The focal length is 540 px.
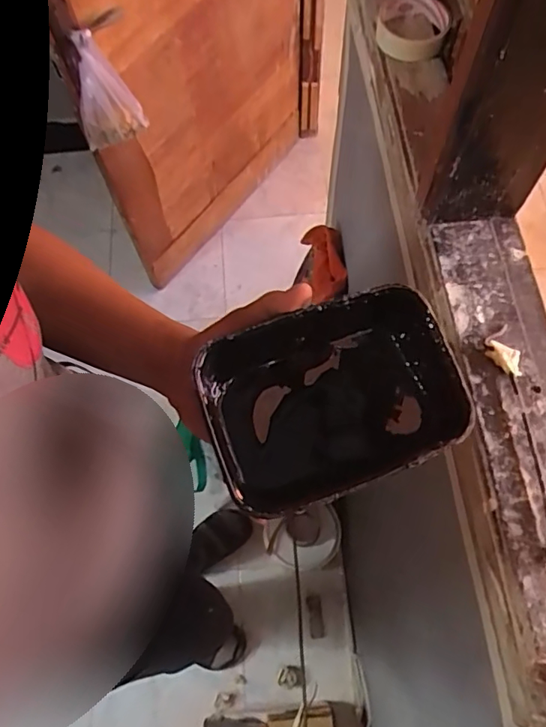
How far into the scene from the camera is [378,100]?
651mm

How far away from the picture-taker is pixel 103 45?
3.537 feet

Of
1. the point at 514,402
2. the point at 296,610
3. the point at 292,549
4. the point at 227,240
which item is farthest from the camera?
the point at 227,240

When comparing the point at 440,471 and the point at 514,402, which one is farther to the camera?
the point at 440,471

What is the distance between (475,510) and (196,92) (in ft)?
4.370

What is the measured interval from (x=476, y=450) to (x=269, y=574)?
3.751ft

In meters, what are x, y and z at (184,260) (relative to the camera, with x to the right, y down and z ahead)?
(-0.296, -0.344, 1.792)

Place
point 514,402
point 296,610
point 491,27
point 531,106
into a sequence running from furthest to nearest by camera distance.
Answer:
point 296,610
point 514,402
point 531,106
point 491,27

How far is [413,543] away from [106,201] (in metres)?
1.548

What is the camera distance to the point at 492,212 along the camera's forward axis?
0.518 meters

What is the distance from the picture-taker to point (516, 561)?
0.412m

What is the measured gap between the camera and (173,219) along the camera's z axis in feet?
5.509

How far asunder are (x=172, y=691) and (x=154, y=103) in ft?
4.817

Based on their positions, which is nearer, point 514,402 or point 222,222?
point 514,402

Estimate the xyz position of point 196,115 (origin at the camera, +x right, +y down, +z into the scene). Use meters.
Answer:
(-0.209, -0.674, 1.461)

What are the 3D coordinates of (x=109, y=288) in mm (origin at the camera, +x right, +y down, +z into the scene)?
(-143, -65, 471)

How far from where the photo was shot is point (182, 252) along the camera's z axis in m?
1.789

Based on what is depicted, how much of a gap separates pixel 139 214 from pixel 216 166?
0.334 metres

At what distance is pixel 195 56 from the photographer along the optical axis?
1347 millimetres

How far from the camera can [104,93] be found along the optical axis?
1.073m

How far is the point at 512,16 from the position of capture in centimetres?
32.7

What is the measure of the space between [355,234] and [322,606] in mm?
944

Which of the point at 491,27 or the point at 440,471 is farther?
the point at 440,471
